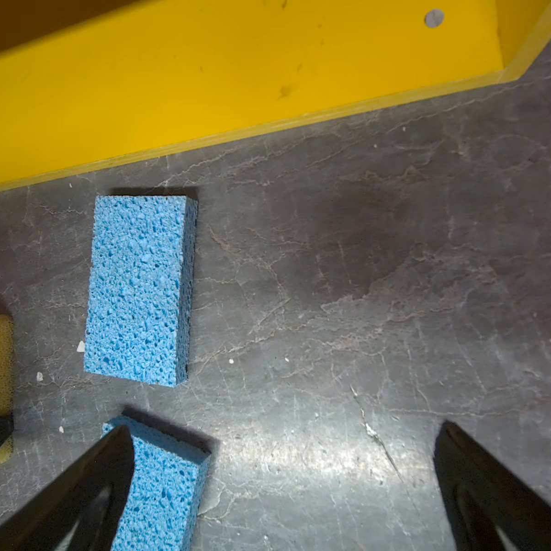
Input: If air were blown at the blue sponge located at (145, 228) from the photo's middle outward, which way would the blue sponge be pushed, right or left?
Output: left
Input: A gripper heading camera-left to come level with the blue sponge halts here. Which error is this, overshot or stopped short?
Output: stopped short
